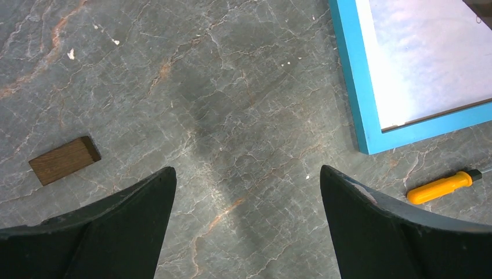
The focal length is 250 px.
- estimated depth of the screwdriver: 29.6 centimeters
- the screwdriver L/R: right
